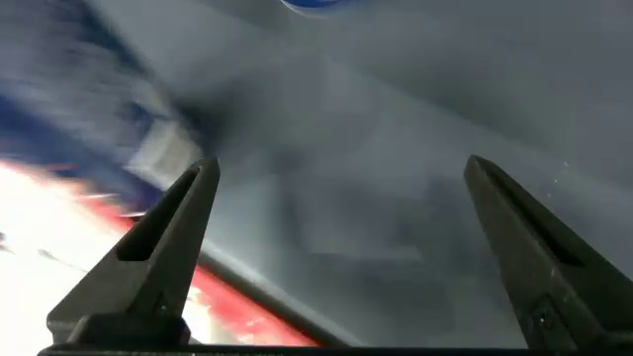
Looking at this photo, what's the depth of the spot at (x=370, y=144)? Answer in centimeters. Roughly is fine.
18
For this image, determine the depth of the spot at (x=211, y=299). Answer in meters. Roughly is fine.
0.16
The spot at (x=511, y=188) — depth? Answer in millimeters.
102
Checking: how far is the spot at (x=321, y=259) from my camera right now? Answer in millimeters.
159
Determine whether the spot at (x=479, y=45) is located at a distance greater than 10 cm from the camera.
Yes
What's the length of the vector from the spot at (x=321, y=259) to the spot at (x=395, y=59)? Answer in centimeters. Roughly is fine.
13
